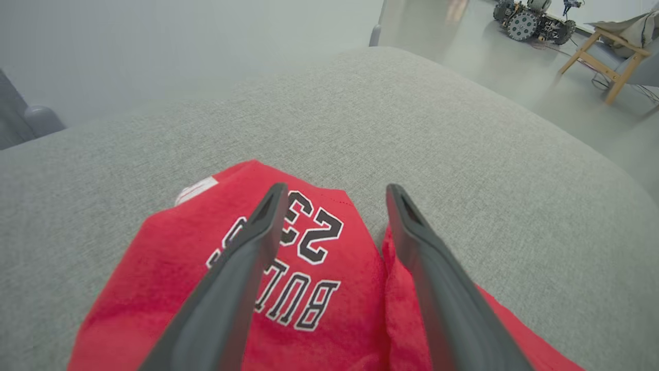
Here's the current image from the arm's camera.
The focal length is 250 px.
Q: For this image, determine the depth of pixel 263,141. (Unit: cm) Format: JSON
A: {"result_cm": 21}
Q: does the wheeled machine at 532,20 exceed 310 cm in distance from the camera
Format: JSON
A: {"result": false}
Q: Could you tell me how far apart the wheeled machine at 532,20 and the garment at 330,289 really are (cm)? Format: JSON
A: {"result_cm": 280}
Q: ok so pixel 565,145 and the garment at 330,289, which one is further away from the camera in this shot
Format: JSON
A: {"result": "pixel 565,145"}
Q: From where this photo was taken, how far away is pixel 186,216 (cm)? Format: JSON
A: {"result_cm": 11}
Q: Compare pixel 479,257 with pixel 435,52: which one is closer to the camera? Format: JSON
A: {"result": "pixel 479,257"}
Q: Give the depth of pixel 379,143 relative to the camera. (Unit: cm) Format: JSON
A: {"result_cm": 23}
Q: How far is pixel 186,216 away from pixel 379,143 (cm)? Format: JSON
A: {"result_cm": 17}
